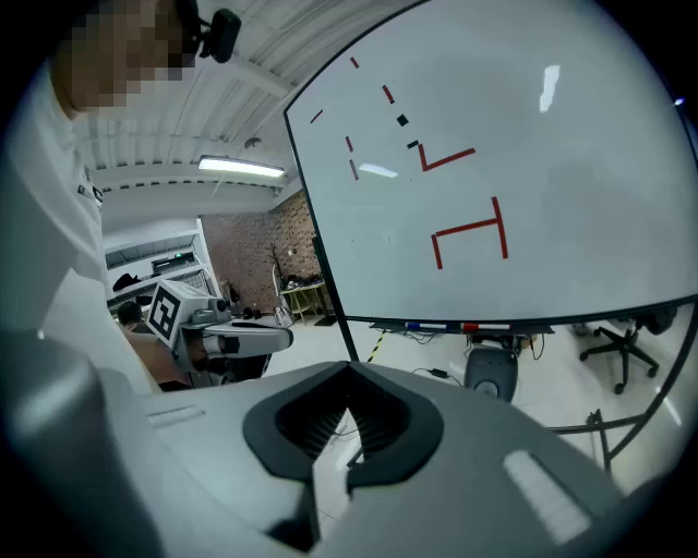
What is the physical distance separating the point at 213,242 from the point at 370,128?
5.439 m

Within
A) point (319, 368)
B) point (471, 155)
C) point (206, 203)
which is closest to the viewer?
point (319, 368)

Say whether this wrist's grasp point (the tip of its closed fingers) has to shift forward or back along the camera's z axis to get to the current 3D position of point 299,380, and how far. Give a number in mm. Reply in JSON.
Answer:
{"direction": "back", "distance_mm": 30}

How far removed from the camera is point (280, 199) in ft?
9.142

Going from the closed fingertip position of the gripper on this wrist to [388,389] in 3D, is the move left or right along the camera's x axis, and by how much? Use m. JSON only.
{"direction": "right", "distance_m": 0.026}

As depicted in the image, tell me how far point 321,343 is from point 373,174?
198.4cm

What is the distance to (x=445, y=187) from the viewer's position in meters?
0.290

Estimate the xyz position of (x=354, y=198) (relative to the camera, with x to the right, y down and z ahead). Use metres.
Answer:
(0.015, -0.221, 0.433)

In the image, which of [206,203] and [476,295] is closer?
[476,295]

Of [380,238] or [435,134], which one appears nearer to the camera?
[435,134]

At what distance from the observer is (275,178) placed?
2479mm

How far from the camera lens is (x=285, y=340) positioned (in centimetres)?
17.9

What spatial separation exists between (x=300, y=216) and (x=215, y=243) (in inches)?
127.64

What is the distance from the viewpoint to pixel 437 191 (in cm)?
30.2

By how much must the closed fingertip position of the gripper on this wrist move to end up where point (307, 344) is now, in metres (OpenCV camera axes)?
(-0.549, 0.821, 1.910)

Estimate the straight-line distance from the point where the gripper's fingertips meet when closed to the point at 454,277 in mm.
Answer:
339

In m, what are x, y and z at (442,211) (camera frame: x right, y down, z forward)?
(0.198, -0.141, 0.311)

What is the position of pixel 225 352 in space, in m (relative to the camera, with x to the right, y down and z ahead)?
(-0.140, 0.084, 0.150)

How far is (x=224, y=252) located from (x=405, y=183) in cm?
507.1

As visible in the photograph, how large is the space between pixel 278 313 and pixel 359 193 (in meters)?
2.884

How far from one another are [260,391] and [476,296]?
41.1 cm

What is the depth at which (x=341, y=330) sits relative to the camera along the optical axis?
62.3cm

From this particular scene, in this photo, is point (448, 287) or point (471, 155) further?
point (448, 287)

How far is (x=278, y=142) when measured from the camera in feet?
5.663

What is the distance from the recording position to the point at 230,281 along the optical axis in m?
4.026

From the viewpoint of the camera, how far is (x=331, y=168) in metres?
0.445

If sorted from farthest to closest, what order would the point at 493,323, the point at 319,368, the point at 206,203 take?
the point at 206,203 → the point at 493,323 → the point at 319,368
